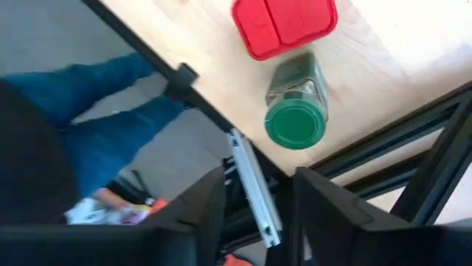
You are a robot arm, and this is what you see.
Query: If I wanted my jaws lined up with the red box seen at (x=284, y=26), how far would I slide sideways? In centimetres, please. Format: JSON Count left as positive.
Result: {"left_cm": -2.2}
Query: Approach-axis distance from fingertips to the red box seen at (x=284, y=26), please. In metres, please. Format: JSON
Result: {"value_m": 0.082}
